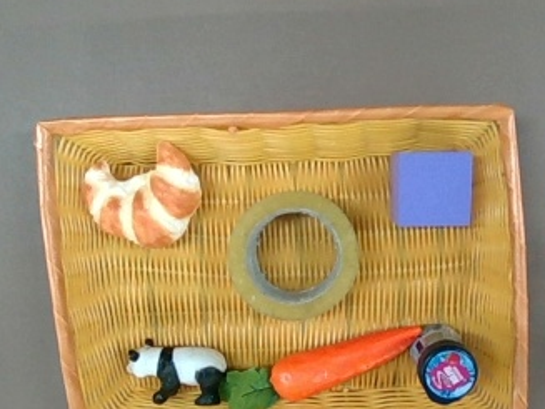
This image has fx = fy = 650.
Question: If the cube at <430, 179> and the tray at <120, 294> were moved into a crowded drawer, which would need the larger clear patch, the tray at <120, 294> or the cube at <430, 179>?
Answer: the tray

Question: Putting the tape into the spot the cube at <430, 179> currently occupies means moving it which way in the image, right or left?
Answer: right

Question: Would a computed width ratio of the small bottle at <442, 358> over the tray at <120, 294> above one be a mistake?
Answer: yes

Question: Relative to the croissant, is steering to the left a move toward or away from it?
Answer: toward

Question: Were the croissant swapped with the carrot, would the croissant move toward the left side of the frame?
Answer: no

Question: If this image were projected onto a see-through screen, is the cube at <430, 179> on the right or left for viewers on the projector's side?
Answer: right

